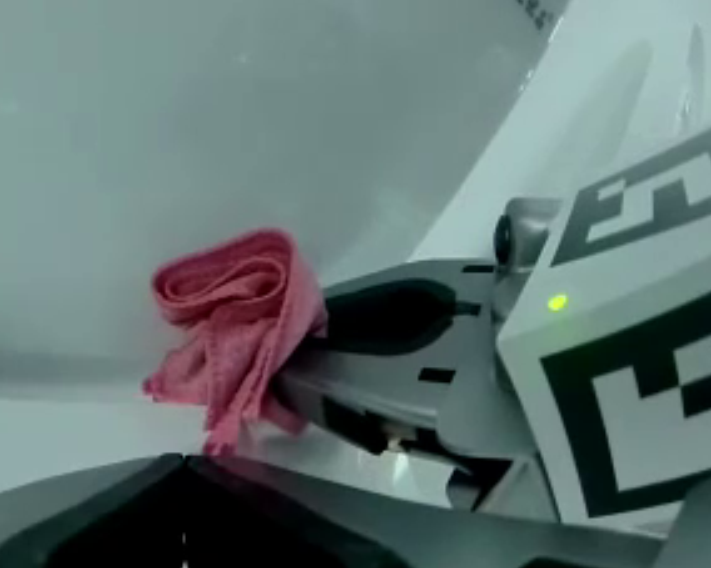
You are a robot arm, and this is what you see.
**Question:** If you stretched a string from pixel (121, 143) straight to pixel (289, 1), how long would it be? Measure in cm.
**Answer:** 7.3 centimeters

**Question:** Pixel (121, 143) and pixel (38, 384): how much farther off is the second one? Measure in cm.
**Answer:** 4.8 centimeters

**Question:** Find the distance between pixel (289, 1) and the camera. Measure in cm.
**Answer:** 10.5 centimeters

